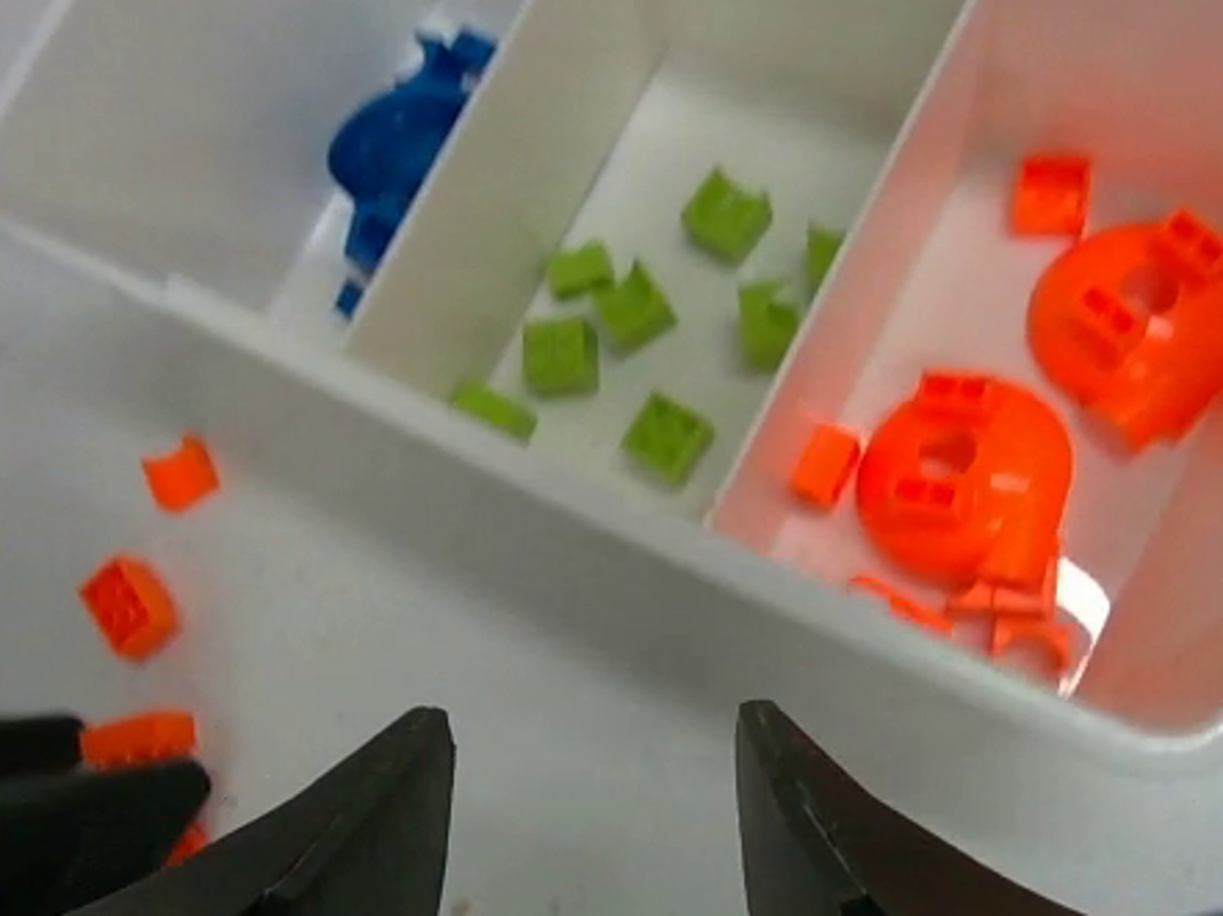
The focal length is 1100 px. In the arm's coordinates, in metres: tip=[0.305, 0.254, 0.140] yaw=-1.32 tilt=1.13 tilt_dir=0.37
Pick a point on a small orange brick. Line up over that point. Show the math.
Small orange brick: pixel (831, 455)
Spot straight below the gripper: (734, 781)
Error right in the picture ≈ 0.028 m
Error up in the picture ≈ 0.069 m
Picture right, in the arm's axes = (cos(yaw), sin(yaw)) = (cos(-1.32), sin(-1.32)) = (0.248, -0.969)
Picture up, in the arm's axes = (-sin(yaw), cos(yaw)) = (0.969, 0.248)
Move = error right × picture right + error up × picture up = 0.028 × (0.248, -0.969) + 0.069 × (0.969, 0.248) = (0.074, -0.010) m
Goal = tip + move = (0.305, 0.254) + (0.074, -0.010) = (0.379, 0.244) m
Length of the move = √(0.074² + (-0.010)²) = 0.075 m
Lined up before the move (within 0.02 m)? 0.075 ≥ 0.02, so no
